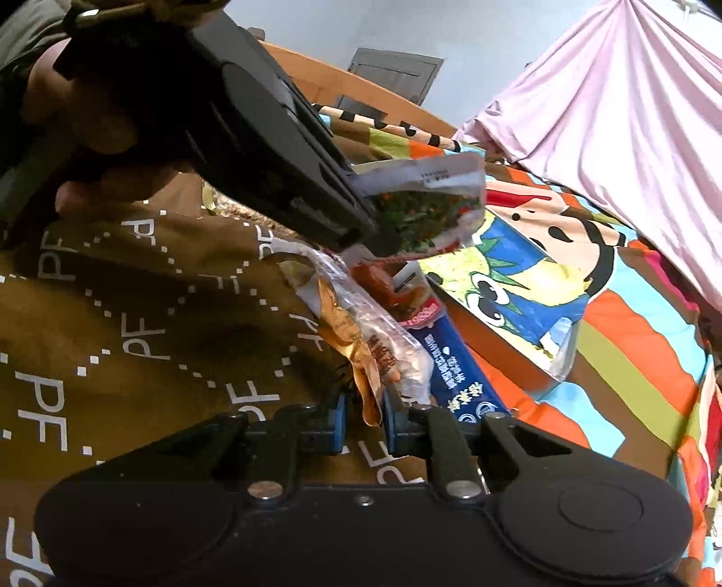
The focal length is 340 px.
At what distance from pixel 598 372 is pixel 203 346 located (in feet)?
1.33

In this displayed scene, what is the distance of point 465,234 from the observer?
199mm

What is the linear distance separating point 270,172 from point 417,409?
81 millimetres

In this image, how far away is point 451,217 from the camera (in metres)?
0.19

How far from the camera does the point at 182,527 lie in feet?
0.13

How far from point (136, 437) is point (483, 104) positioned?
1.49 meters

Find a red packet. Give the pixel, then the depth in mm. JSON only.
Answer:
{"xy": [397, 294], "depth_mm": 282}

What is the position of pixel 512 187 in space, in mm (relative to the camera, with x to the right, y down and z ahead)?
(272, -233, 559)

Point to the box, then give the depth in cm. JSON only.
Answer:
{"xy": [497, 343], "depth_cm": 28.9}

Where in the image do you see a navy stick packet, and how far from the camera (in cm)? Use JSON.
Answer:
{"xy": [456, 370], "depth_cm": 22.7}

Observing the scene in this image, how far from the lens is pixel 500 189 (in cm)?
54.7

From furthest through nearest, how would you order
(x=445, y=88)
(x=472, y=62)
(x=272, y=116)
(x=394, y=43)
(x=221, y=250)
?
(x=394, y=43)
(x=445, y=88)
(x=472, y=62)
(x=221, y=250)
(x=272, y=116)

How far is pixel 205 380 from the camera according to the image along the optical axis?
0.500 ft

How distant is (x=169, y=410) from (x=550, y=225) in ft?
1.90

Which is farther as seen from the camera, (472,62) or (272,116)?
(472,62)

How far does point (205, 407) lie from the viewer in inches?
5.58

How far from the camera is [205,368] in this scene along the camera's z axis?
0.517 ft

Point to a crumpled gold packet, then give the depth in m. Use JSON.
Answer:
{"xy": [348, 330], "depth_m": 0.133}

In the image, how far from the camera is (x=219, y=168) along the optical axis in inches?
3.01

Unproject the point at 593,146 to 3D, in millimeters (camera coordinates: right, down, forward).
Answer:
(592, -433, 657)

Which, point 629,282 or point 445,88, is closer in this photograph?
point 629,282
